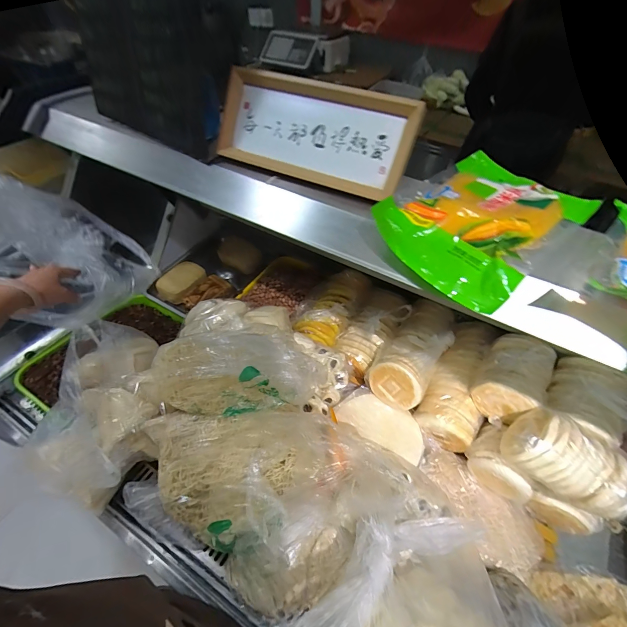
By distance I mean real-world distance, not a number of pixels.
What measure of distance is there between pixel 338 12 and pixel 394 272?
212.6 cm

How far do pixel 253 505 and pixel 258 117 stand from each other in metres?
0.634

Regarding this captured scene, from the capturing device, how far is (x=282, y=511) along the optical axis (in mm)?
534

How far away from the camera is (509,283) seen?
0.330 m

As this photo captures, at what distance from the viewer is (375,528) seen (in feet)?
1.745

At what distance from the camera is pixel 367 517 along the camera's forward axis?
0.553m

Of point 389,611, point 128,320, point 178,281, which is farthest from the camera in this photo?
point 178,281

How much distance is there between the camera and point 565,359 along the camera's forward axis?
29.27 inches

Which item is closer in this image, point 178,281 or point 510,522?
point 510,522

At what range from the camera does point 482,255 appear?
0.356 m

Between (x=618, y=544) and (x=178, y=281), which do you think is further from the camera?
(x=178, y=281)

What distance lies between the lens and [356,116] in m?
0.424

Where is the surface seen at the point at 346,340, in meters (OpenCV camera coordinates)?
(0.091, 0.076, 0.906)

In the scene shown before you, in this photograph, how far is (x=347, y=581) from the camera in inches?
19.73

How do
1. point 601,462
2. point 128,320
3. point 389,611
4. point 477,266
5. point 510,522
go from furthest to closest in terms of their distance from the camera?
point 128,320
point 510,522
point 601,462
point 389,611
point 477,266

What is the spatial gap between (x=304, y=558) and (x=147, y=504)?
32.2 centimetres

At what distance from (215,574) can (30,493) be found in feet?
1.903

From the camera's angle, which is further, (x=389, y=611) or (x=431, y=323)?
(x=431, y=323)

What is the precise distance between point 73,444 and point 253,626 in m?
0.484

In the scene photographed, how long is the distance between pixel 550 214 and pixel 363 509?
522 mm

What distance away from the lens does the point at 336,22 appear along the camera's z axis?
190.5 centimetres

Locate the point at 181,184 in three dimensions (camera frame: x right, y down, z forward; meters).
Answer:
(-0.241, -0.236, 0.594)

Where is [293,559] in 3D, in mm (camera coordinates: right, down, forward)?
(-38, 466, 617)
